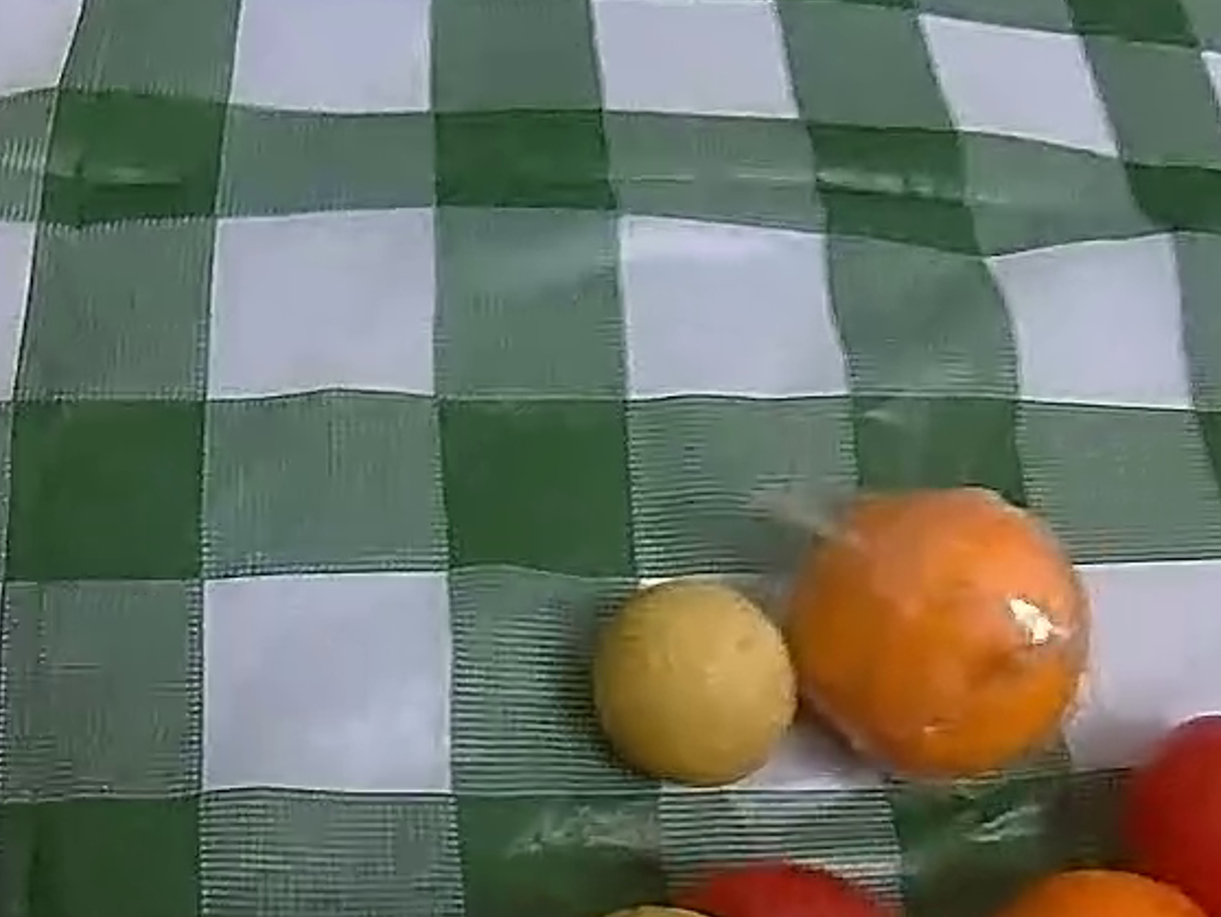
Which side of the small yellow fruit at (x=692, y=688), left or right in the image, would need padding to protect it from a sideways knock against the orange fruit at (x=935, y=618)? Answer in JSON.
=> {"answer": "right"}
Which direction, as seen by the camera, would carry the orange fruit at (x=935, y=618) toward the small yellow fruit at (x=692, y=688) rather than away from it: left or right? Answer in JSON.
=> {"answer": "left"}
